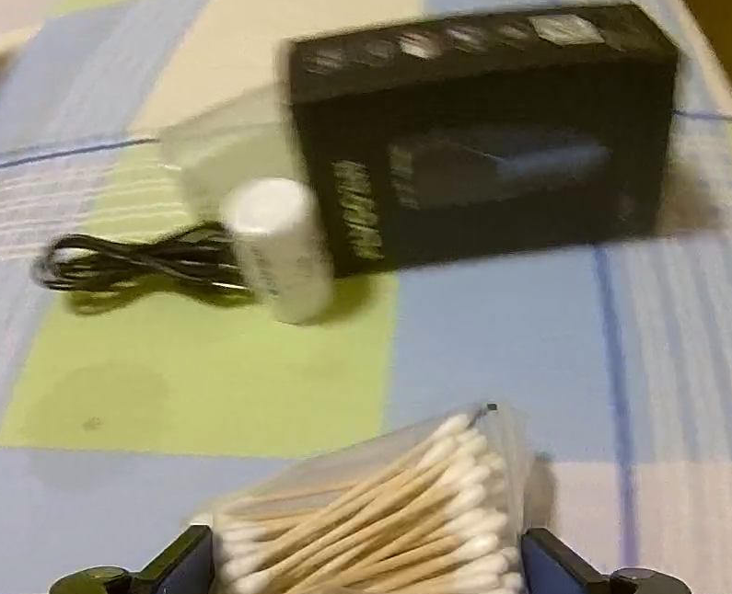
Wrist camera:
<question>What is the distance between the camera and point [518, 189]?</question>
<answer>Approx. 8.9 inches.</answer>
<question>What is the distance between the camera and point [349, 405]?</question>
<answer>Approx. 8.6 inches.</answer>
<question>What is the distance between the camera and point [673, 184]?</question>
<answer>Approx. 10.4 inches.</answer>
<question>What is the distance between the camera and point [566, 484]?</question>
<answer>Approx. 7.5 inches.</answer>
